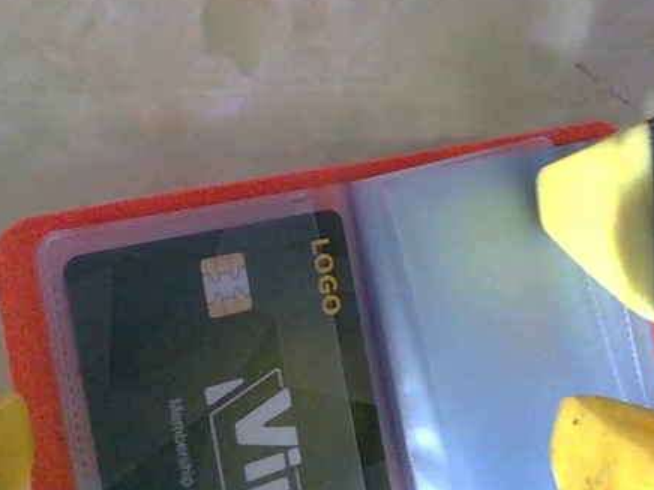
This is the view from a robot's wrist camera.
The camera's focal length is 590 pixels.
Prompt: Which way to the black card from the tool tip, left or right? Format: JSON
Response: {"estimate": "left"}

